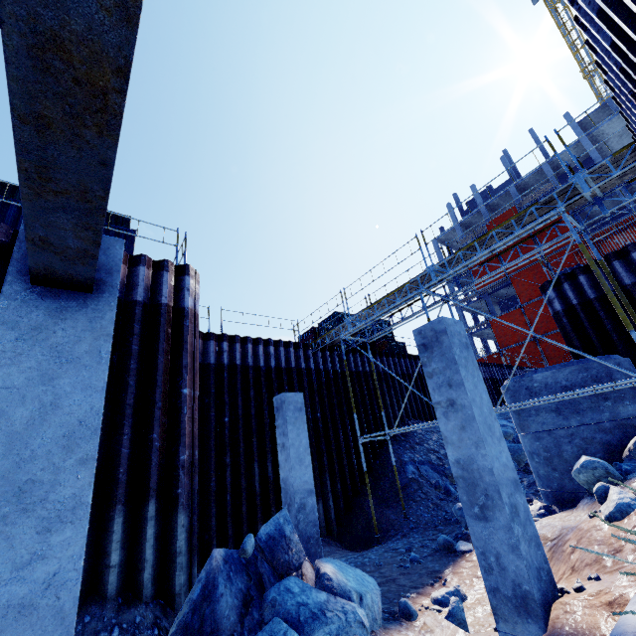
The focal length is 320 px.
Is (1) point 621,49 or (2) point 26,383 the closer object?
(2) point 26,383

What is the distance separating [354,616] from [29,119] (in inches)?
210

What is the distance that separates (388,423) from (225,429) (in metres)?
8.36

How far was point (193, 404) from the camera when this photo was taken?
22.7ft

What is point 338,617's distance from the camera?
3.77 meters

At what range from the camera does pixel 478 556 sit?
13.7 feet

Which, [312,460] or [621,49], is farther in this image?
[312,460]

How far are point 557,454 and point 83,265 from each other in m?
10.9

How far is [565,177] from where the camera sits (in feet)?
132

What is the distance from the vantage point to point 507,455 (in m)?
4.54

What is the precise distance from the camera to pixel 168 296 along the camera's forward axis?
750 cm

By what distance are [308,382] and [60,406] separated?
12.3 m

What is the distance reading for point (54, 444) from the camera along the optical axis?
181 cm

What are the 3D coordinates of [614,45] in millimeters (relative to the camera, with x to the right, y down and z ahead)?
(3303, -3038, 3541)

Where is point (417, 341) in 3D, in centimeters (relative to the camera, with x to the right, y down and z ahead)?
(170, 40, 540)

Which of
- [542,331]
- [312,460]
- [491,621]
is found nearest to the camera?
[491,621]

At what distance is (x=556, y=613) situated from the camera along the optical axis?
3623 mm

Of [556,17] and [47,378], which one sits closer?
[47,378]

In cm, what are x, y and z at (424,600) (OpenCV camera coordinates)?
(197, 522, 587)

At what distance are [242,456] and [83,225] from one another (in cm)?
1068

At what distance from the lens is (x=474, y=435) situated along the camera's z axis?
14.6 feet

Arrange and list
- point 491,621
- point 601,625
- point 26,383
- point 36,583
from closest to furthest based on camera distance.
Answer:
1. point 36,583
2. point 26,383
3. point 601,625
4. point 491,621

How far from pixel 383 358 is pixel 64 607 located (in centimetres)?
1658
